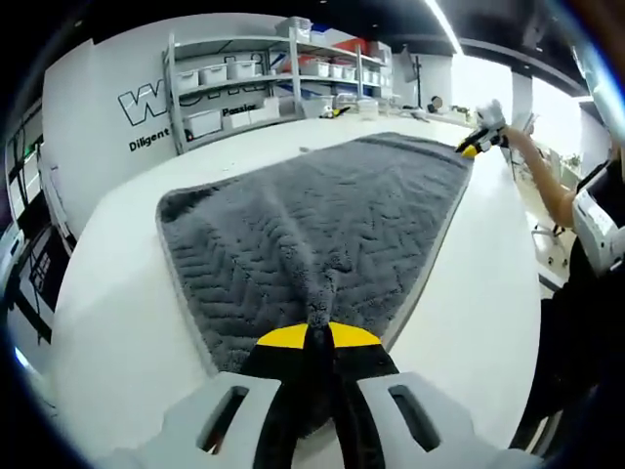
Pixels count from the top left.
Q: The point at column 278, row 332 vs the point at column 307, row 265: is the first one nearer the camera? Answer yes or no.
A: yes
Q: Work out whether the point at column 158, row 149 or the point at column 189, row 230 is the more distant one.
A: the point at column 158, row 149
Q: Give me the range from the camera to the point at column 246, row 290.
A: 5.6 inches
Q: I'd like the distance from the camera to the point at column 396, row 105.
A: 45.8 inches
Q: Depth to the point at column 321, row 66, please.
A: 92.1 inches
